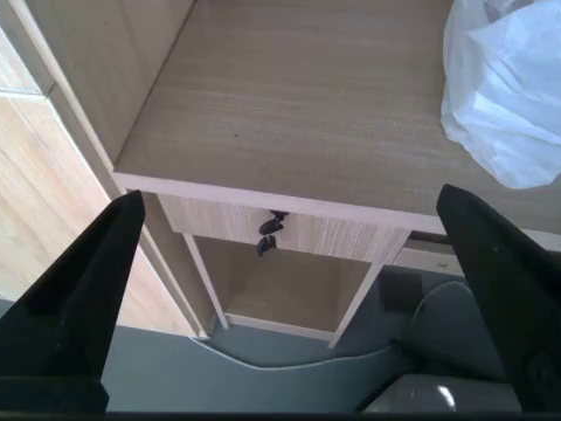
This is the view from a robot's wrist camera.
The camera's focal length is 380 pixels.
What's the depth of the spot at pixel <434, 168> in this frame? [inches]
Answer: 15.2
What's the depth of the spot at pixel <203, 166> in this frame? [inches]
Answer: 14.8
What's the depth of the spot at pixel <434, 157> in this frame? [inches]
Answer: 15.5
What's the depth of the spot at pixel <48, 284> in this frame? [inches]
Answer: 3.3
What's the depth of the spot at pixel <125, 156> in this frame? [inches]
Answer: 14.9
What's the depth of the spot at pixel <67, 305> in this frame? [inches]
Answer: 3.1
